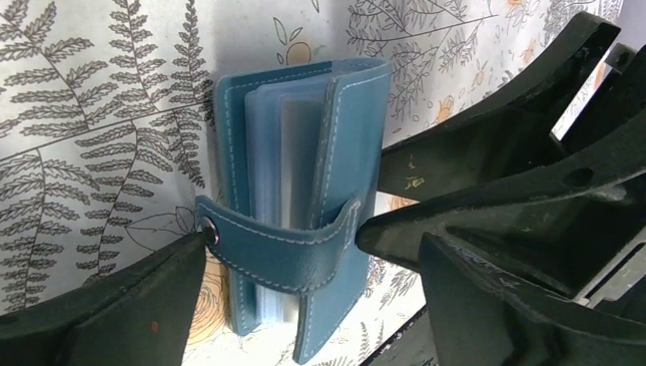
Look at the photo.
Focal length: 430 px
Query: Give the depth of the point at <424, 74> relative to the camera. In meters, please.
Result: 0.236 m
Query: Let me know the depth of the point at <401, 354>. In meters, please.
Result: 0.323 m
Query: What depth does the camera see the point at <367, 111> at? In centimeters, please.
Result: 14.5 cm
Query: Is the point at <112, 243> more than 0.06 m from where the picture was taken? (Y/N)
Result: Y
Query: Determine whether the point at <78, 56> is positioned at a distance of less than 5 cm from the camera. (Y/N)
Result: N
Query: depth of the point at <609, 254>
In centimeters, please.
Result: 14.2 cm
